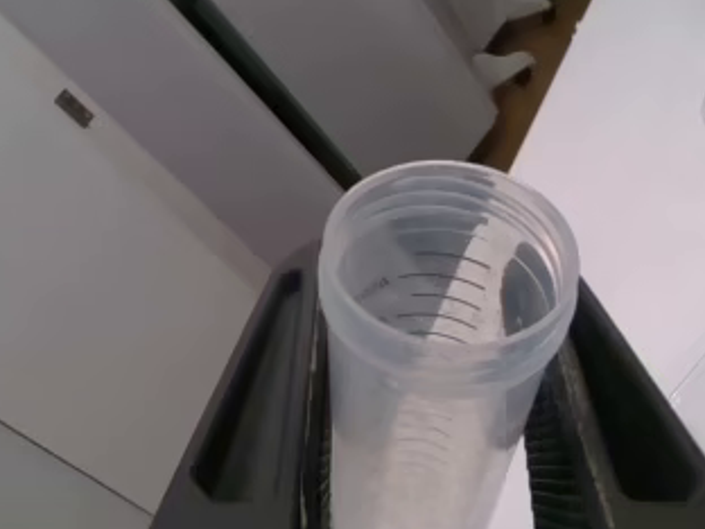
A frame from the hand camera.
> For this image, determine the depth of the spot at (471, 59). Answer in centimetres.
193.8 cm
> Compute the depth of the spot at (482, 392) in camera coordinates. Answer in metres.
0.092 m
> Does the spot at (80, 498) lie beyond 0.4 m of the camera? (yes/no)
Yes
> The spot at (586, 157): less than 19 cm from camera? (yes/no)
No
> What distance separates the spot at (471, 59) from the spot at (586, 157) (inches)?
61.3 in
